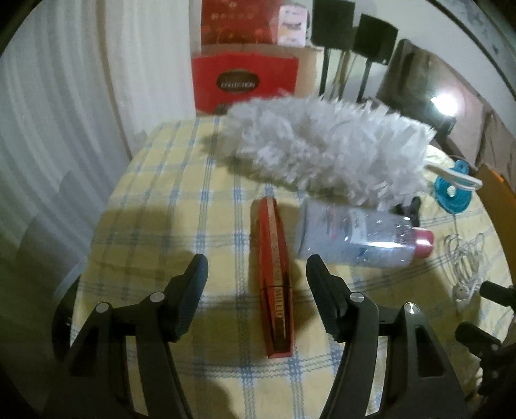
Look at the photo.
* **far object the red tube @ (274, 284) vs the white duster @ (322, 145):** white duster
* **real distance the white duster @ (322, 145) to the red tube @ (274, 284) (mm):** 107
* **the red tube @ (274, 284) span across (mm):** 19
